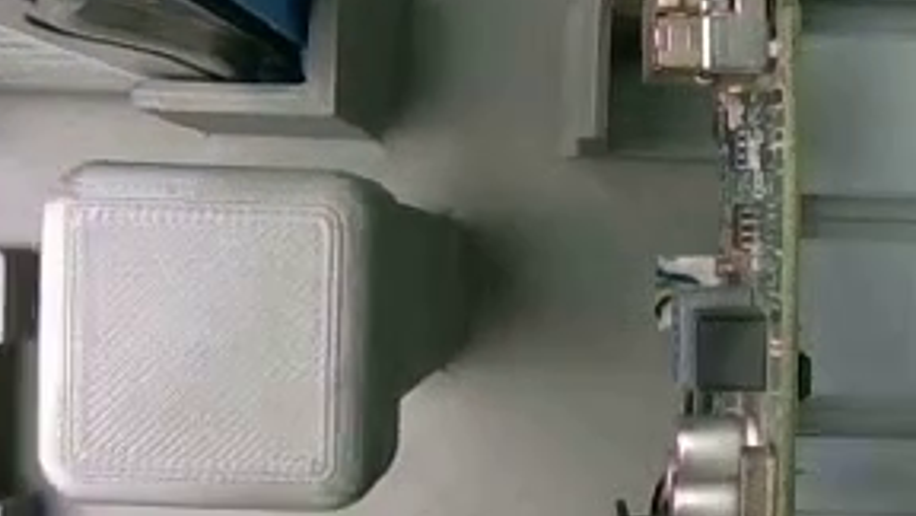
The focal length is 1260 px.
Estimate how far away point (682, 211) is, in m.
0.24
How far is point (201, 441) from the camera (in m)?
0.10
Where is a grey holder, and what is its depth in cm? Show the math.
Location: (246, 320)
Edge pixels: (246, 504), (256, 170)
Apparent size = √((256 - 246)² + (504 - 170)²) = 334 px
True size ≈ 2.8 cm
Depth = focal length · true size / apparent size = 1260 · 2.8 / 334 = 10.6 cm
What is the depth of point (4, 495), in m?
0.24
